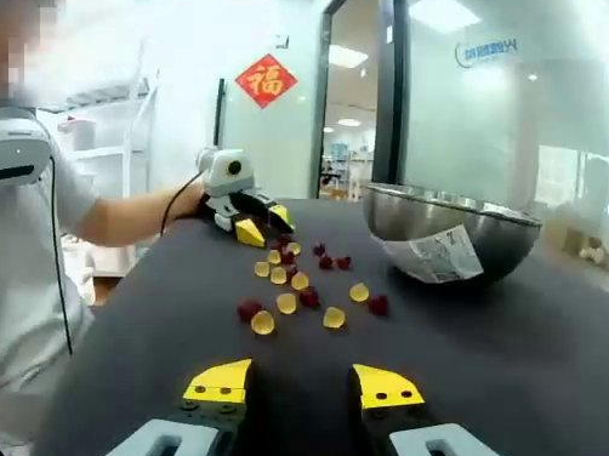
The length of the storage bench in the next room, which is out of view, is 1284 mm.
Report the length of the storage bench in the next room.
The storage bench in the next room is 1284 mm long.
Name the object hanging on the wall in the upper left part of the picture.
It is a red diamond-shaped paper sign with a gold Chinese character on it.
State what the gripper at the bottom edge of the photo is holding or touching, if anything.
The gripper at the bottom edge isn't holding anything; its jaws are open and empty.
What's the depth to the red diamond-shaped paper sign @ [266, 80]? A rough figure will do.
67 inches
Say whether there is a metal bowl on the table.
Yes, there is a metal bowl on the table.
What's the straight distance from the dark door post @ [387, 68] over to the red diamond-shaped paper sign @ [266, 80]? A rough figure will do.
45 inches
